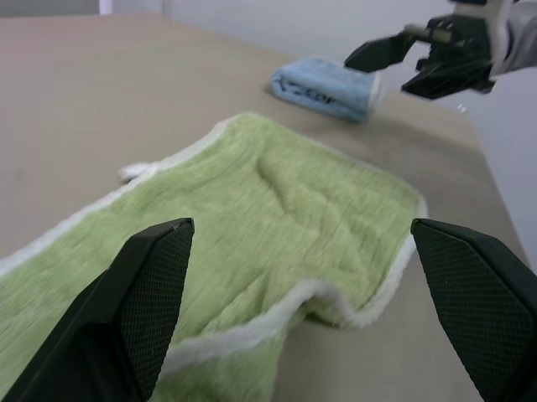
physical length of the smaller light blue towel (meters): 0.139
